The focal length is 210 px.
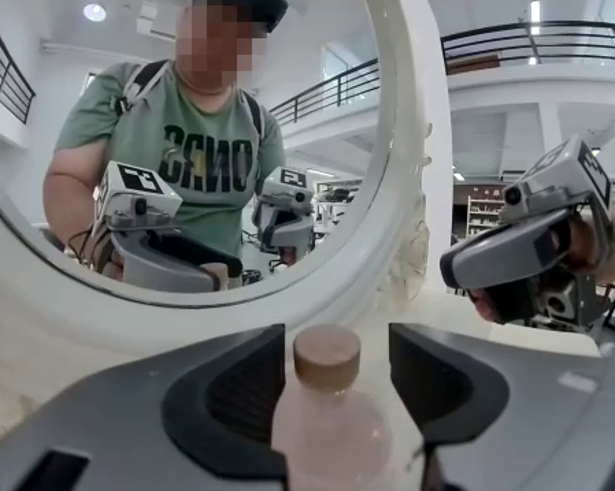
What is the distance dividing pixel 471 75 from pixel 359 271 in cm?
322.6

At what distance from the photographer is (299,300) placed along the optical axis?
0.505 feet

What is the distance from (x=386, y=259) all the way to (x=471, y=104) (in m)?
2.999

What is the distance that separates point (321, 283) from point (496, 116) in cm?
350.9

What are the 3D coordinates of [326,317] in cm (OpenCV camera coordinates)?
(1.5, 5.9, 16.4)

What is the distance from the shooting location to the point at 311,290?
0.539ft

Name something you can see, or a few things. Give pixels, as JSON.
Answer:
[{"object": "tan cap", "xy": [326, 354]}, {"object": "small bottle", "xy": [336, 436]}]

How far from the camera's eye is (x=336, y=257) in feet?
0.649

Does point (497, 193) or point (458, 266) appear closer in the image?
point (458, 266)

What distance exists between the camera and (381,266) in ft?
0.741

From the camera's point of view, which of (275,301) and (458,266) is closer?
(458,266)

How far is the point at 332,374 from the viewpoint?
0.078 meters

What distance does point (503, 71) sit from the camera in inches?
51.21

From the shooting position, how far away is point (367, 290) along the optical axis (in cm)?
20.9

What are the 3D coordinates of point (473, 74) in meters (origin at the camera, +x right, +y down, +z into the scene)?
(2.036, -2.139, 1.576)

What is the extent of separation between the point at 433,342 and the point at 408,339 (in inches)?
0.40

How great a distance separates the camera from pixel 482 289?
0.425 feet

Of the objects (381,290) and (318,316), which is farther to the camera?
(381,290)
